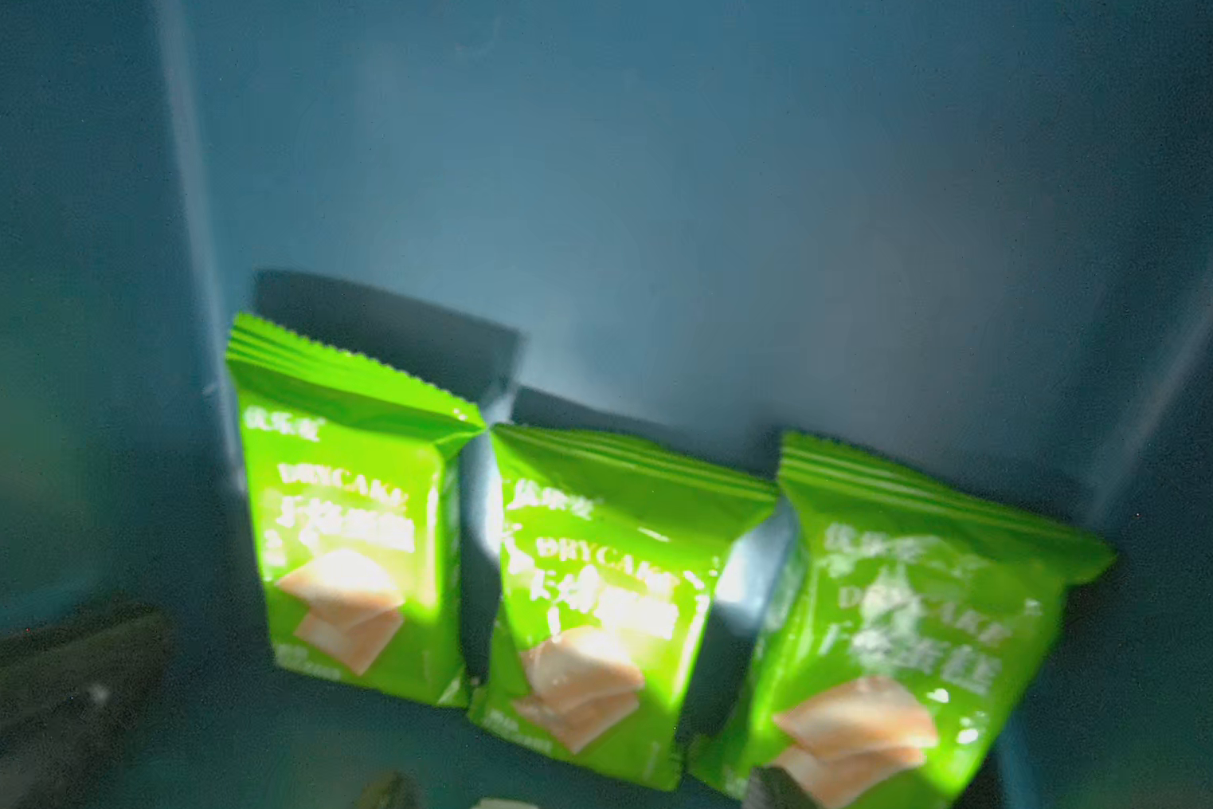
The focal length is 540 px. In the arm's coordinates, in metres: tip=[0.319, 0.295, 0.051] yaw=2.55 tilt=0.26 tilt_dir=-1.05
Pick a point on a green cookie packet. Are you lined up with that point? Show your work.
Green cookie packet: pixel (624, 517)
Going straight down, the gripper lands at: (626, 717)
Gap right in the image ≈ -0.002 m
Gap up in the image ≈ 0.039 m
Image right, in the arm's axes = (cos(yaw), sin(yaw)) = (cos(2.55), sin(2.55)) = (-0.830, 0.558)
Image up, in the arm's axes = (-sin(yaw), cos(yaw)) = (-0.558, -0.830)
Move = gap right · image right + gap up · image up = -0.002 · (-0.830, 0.558) + 0.039 · (-0.558, -0.830) = (-0.020, -0.033) m
Target = tip + move = (0.319, 0.295) + (-0.020, -0.033) = (0.299, 0.262) m
Distance to move = √((-0.020)² + (-0.033)²) = 0.039 m
Lined up (within 0.02 m)? 0.039 ≥ 0.02, so no
